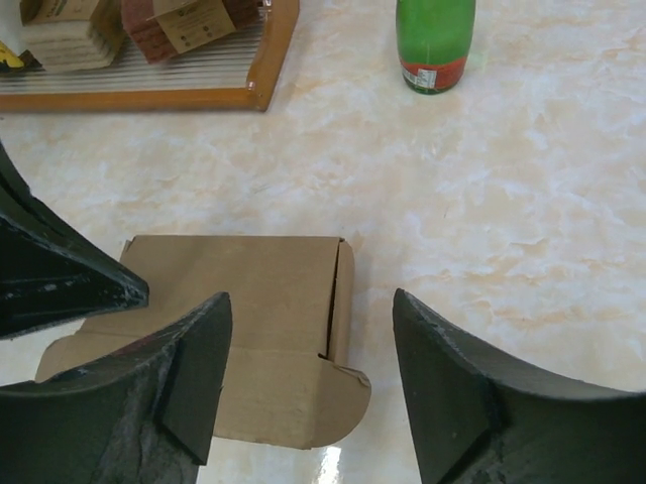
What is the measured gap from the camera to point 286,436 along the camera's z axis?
211 mm

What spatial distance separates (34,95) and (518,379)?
622 millimetres

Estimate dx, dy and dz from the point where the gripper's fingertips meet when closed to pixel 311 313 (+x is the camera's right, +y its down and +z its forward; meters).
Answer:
(-0.003, 0.022, 0.098)

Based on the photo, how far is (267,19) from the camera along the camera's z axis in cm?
42.5

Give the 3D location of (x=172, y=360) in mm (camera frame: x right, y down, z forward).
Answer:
(-33, 25, 86)

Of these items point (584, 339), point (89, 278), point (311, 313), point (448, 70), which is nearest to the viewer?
point (89, 278)

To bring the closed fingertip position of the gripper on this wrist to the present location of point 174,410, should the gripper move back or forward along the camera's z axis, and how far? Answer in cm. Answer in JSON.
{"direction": "back", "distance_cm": 6.2}

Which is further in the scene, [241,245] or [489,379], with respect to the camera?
[241,245]

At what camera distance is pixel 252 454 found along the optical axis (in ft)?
0.916

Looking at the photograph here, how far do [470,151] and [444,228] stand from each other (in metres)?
0.083

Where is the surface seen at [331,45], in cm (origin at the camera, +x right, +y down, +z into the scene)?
(1.0, -23.4, 46.1)

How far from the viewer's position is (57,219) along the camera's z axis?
21.1 centimetres

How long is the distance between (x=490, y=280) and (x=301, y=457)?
188 millimetres

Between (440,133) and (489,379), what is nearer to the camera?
(489,379)

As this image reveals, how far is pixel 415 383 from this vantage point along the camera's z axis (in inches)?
4.55

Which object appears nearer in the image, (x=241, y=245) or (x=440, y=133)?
(x=241, y=245)

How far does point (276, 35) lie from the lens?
436mm

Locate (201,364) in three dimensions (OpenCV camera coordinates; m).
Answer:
(-0.033, 0.032, 0.107)

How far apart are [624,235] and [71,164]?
555mm

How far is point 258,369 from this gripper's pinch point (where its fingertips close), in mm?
104

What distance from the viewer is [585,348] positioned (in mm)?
267

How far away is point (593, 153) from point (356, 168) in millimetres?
201

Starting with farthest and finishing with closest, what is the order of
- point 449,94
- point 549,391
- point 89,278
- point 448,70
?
point 449,94
point 448,70
point 89,278
point 549,391

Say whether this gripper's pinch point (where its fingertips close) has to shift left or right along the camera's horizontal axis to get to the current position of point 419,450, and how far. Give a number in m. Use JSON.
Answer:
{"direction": "right", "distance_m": 0.031}

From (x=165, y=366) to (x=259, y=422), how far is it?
0.153 m

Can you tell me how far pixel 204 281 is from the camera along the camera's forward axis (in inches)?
11.16

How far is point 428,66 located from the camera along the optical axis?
36.1 cm
